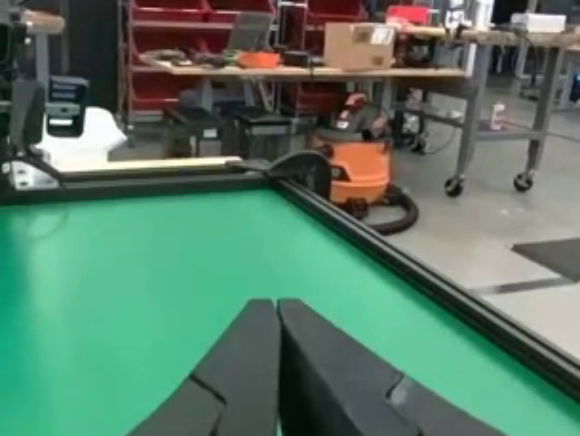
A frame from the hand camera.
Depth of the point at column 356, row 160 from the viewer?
Approx. 3.41 meters
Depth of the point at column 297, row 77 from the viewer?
Approx. 3.32 meters
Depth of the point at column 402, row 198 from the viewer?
Approx. 3.63 meters
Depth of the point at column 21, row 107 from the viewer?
Approx. 0.50 meters
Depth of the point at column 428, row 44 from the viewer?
Approx. 3.88 meters
